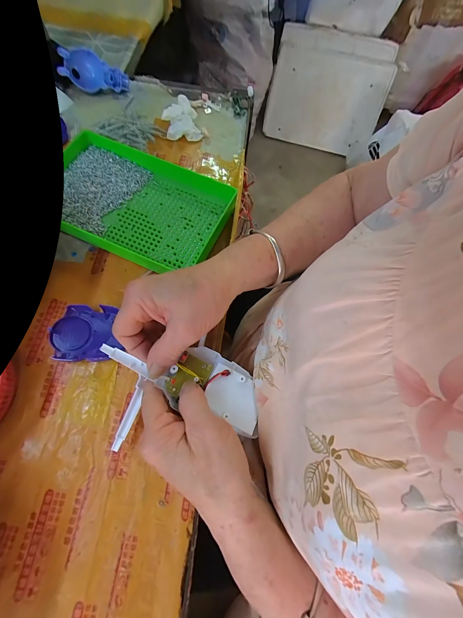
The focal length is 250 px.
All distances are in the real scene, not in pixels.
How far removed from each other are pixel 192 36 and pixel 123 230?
1186 millimetres

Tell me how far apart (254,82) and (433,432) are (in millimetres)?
1537

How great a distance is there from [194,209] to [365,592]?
0.382m

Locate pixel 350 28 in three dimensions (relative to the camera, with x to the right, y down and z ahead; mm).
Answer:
(558, -1313, 1187)

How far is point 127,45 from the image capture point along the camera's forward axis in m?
0.547

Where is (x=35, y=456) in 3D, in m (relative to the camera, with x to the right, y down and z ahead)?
(-0.197, 0.148, 0.254)

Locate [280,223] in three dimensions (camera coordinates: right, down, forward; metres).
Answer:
(0.051, -0.090, 0.268)

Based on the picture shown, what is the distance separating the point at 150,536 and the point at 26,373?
0.212m

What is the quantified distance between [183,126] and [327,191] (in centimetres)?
27.8

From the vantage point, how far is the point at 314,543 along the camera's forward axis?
0.497 ft

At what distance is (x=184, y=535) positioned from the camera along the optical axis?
0.233 meters

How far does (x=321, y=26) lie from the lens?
1.168 m

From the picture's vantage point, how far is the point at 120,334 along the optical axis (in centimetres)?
22.0

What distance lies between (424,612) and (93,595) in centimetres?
26.1

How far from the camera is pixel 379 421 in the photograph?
138mm

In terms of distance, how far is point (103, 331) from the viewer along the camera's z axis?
299 millimetres

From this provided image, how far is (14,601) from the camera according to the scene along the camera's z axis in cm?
21.7

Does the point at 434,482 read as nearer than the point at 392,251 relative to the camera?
Yes

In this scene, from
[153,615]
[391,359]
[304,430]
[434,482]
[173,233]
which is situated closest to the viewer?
[434,482]

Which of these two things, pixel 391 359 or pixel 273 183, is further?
pixel 273 183

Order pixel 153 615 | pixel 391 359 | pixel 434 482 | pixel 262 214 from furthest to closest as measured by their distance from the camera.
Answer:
pixel 262 214 → pixel 153 615 → pixel 391 359 → pixel 434 482

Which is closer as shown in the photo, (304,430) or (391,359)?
(391,359)

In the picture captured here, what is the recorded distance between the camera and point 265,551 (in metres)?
0.170
